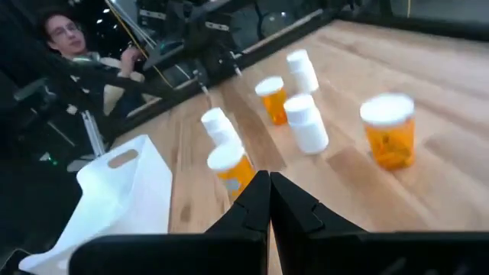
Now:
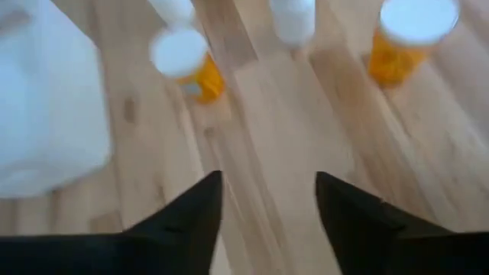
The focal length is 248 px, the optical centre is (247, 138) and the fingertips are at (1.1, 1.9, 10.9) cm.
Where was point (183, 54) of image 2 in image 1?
[228, 155]
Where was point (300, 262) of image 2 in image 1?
out of view
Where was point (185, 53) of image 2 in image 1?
[229, 155]
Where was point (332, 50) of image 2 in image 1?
[345, 153]
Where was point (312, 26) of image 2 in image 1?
[326, 139]
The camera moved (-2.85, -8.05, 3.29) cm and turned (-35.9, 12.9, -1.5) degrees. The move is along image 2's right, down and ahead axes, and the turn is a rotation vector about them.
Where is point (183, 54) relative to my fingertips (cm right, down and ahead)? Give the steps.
Match in image 1: (228, 155)
Lens distortion: small
With the camera's turn undone = (228, 155) rotated by (35.9, -12.9, 1.5) degrees = (161, -23)
Shift in y = -23 - 54 = -77 px
Pixels from centre = -23 - 138 = -161 px
Depth = (focal length · move down - pixels from centre · move ahead) / shift = (248 · (-8.05) - (-161) · 3.29) / (-77) = (-1996.4 - (-529.69)) / (-77) = -1466.71 / (-77) = 19.0 cm
Right of the camera = (x - centre x) · depth / focal length = (183 - 247) · 19.0 / 248 = -4.9 cm
Down from the camera = (y - centre y) · depth / focal length = (54 - 138) · 19.0 / 248 = -6.4 cm
Offset = (right, down, depth) - fingertips = (-4.9, -6.4, 19.0) - (1.1, 1.9, 10.9) = (-6.0, -8.3, 8.1) cm
Would the fingertips close on that exact spot? no
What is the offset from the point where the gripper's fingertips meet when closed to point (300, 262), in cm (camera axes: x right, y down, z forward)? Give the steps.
Match in image 1: out of view, so can't triangulate
Depth ≈ 19.2 cm
Right of the camera = (x - centre x) · depth / focal length = (300 - 247) · 19.2 / 248 = 4.1 cm
Down from the camera = (y - centre y) · depth / focal length = (262 - 138) · 19.2 / 248 = 9.6 cm
Offset = (right, down, depth) - fingertips = (4.1, 9.6, 19.2) - (1.1, 1.9, 10.9) = (3.0, 7.7, 8.3) cm
Would the fingertips close on that exact spot? no
